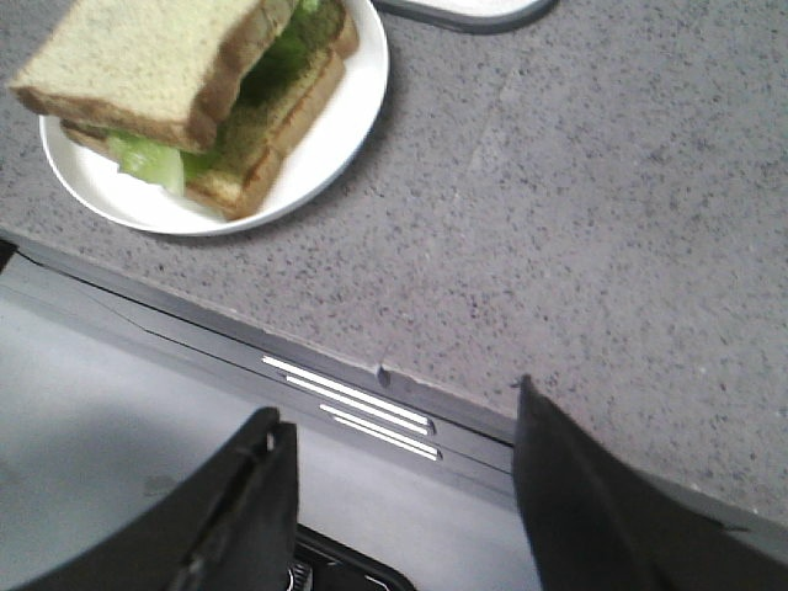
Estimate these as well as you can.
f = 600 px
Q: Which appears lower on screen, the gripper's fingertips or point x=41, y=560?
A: Point x=41, y=560
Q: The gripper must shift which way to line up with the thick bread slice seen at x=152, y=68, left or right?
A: Left
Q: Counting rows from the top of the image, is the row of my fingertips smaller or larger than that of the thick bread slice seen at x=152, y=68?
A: Larger
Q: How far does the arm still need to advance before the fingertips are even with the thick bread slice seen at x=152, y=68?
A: 18.0 cm
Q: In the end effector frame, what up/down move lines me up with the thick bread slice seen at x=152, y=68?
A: 6.4 cm up
